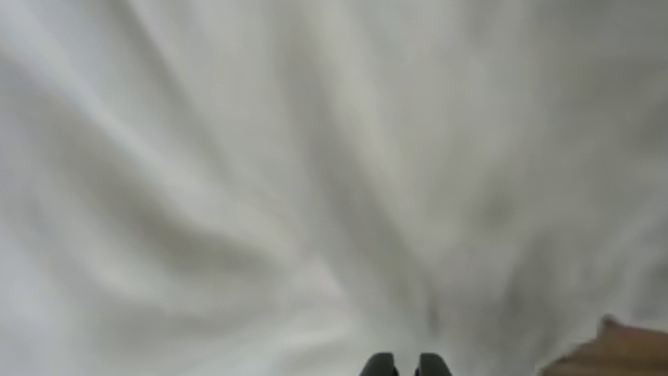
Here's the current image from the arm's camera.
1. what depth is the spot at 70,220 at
5 in from the camera.
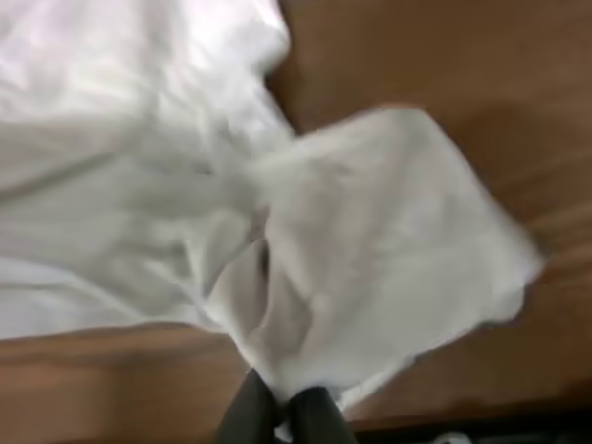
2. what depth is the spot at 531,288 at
11 in from the camera.
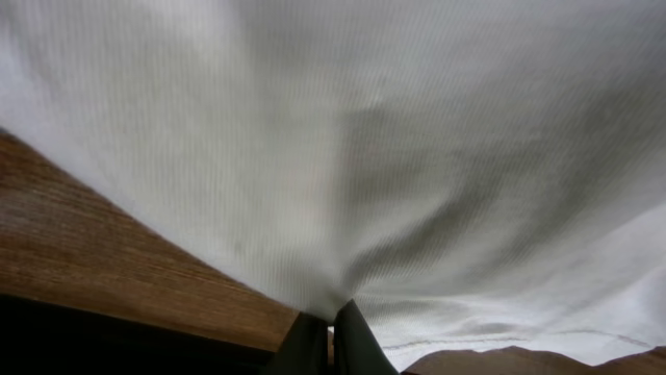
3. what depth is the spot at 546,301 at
5 in from the camera.
